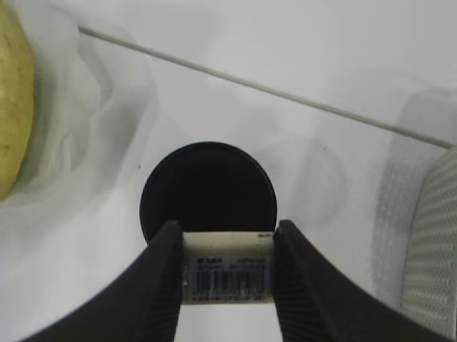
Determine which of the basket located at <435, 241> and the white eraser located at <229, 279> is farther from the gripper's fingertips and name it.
The basket
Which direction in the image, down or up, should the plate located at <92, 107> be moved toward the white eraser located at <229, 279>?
Down
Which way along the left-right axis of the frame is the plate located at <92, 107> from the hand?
Left
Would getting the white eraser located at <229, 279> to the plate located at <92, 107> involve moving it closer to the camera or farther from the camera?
Farther
